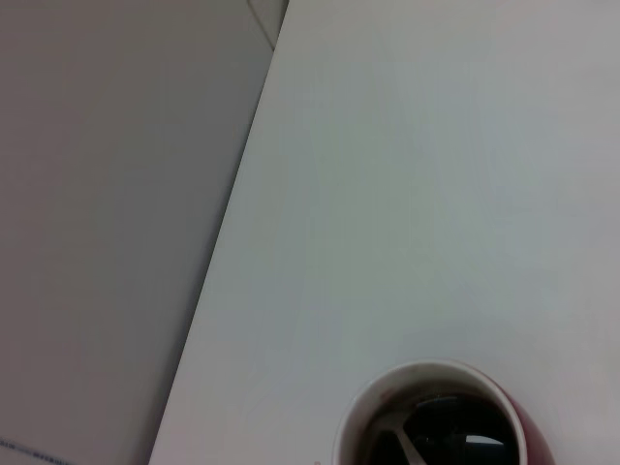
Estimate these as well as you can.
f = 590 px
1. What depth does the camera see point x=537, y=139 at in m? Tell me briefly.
Relative to the camera, point x=537, y=139 sits at a depth of 0.394 metres.
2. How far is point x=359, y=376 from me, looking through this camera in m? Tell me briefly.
The z-distance from the camera to point x=359, y=376 is 0.360 metres.
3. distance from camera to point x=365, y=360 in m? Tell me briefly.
Looking through the camera, point x=365, y=360 is about 0.364 metres away.
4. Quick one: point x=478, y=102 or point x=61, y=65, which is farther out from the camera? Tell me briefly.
Between point x=61, y=65 and point x=478, y=102, the greater distance from the camera belongs to point x=478, y=102.
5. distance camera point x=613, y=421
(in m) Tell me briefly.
From the lens, point x=613, y=421 is about 0.290 metres away.
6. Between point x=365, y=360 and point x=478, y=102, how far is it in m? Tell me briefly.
A string stretched from point x=478, y=102 to point x=365, y=360 would measure 0.208 metres.
